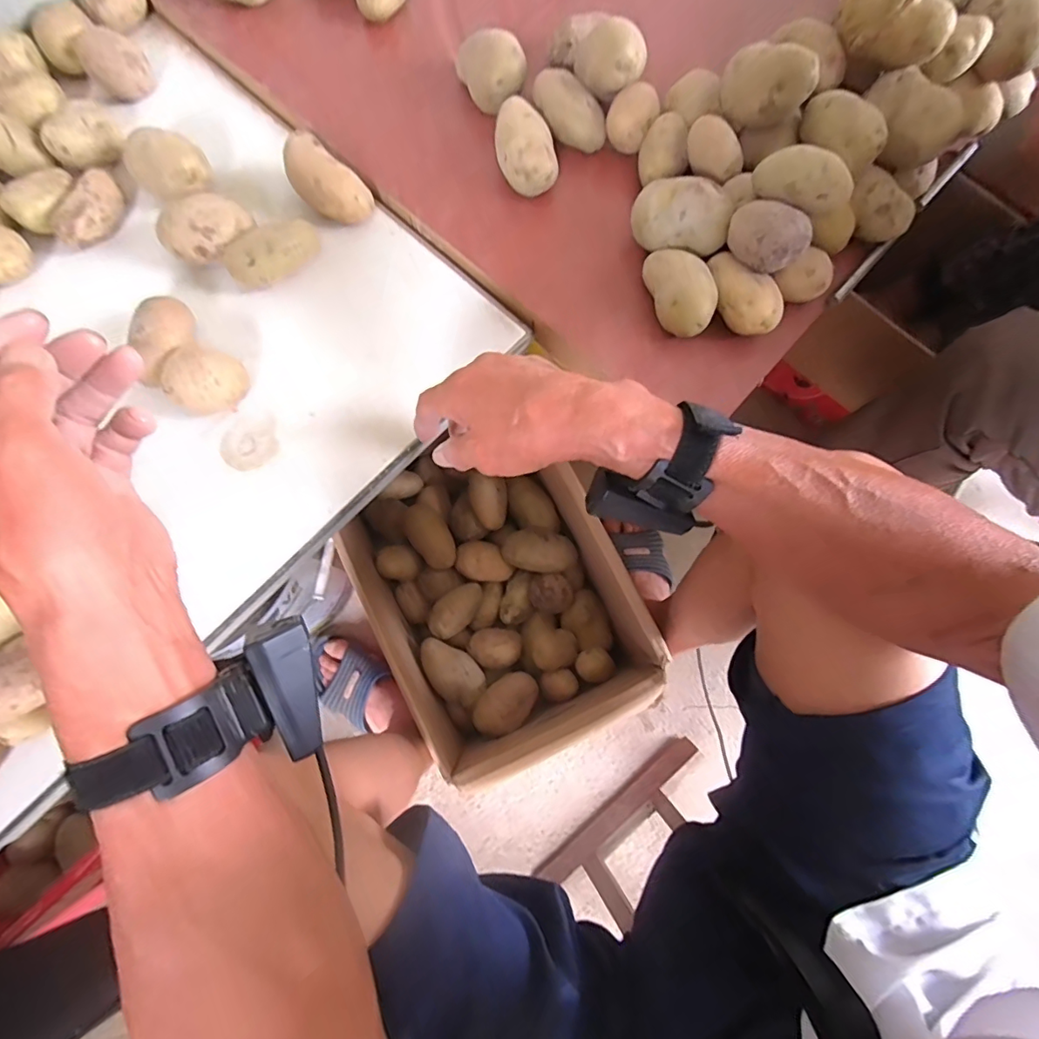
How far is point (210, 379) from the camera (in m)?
0.410
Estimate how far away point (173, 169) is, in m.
0.452
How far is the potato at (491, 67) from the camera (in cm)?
49.7
